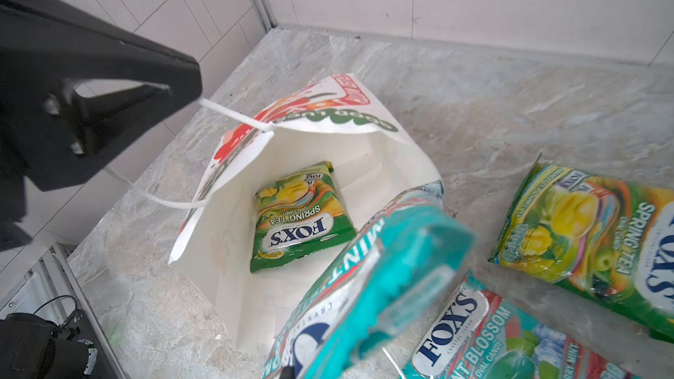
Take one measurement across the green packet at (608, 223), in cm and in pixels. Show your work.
Actual span: about 11.8 cm
Edges: (590, 299), (619, 180)
Apparent span = sqrt((619 - 590)^2 + (299 - 180)^2) = 122 px
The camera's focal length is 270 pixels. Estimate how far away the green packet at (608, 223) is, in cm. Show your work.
Distance from the camera = focal length * actual span / apparent span = 270 * 11.8 / 122 = 26.1 cm
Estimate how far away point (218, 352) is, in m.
0.374
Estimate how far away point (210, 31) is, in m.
0.656
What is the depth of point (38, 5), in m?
0.100
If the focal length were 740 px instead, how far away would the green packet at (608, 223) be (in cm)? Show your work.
Distance from the camera = focal length * actual span / apparent span = 740 * 11.8 / 122 = 71.6 cm
